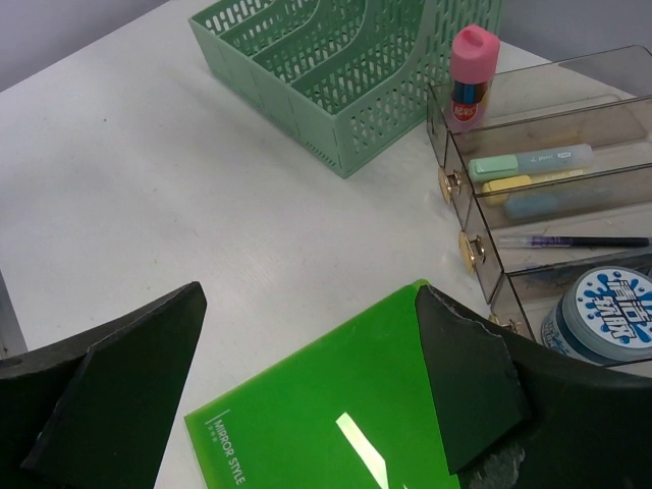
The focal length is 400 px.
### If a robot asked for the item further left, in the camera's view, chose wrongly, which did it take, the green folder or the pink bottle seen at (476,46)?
the pink bottle

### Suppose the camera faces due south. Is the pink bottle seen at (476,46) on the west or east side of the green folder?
west

